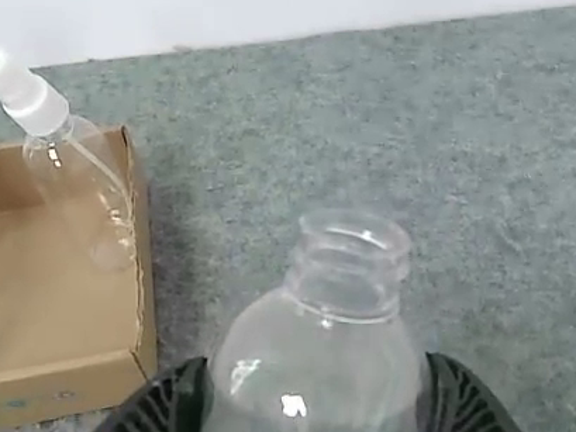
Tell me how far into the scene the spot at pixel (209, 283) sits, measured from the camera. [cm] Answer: 37.2 cm.
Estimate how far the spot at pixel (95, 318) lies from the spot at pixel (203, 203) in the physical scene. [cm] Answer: 9.8 cm.
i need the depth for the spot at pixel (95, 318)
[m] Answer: 0.361 m.
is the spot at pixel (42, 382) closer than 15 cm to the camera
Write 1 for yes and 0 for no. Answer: 0
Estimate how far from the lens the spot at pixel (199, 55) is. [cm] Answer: 50.5 cm.
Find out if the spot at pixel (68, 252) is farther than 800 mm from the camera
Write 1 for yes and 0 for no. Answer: 0
